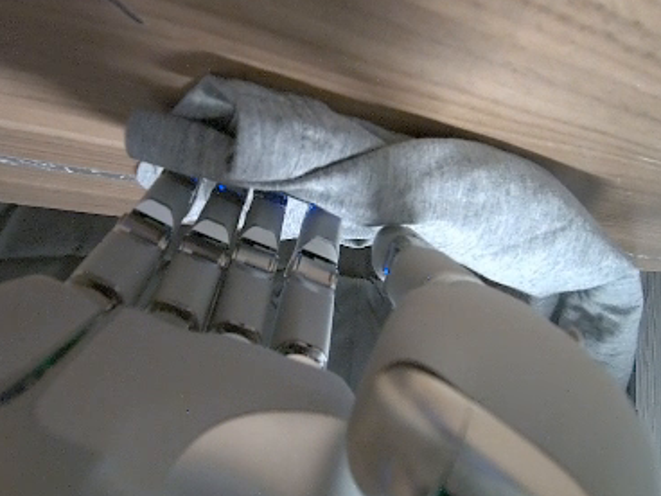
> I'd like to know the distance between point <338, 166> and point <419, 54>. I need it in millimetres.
Best guess: 34 mm.
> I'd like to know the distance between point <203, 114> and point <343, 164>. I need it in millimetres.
Best guess: 42 mm.
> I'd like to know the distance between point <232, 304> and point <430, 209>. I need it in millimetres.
Best guess: 66 mm.
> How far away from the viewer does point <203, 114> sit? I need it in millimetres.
About 107 mm.
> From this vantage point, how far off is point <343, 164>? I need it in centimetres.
11.8 cm.
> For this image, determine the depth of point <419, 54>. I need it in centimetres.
The depth is 10.8 cm.
